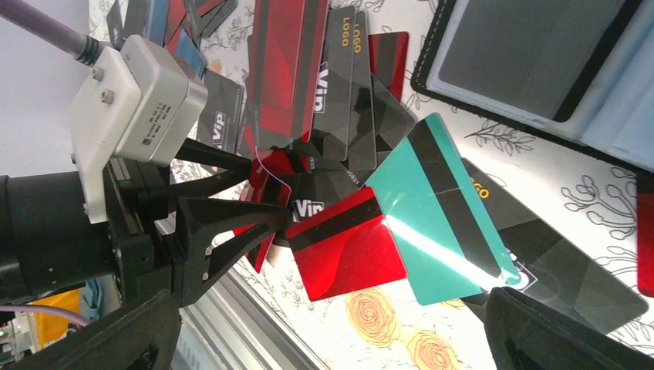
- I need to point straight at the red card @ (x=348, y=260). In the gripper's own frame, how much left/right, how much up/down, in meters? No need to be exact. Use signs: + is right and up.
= [0.01, -0.06]
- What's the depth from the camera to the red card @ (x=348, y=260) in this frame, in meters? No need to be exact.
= 0.20
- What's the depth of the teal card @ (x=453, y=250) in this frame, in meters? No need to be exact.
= 0.16
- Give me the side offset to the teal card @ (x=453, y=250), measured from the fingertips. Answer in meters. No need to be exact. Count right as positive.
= 0.06
